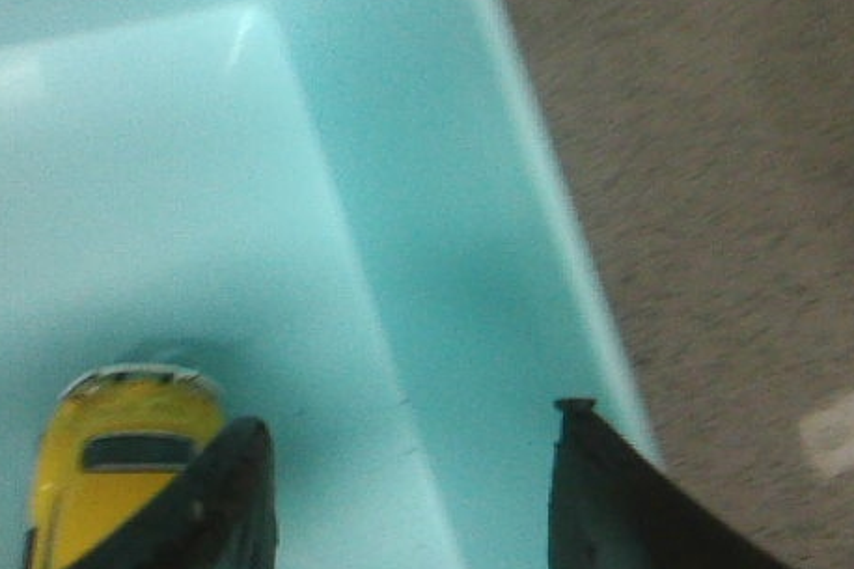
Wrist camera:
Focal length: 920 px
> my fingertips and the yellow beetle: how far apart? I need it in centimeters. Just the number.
11.5
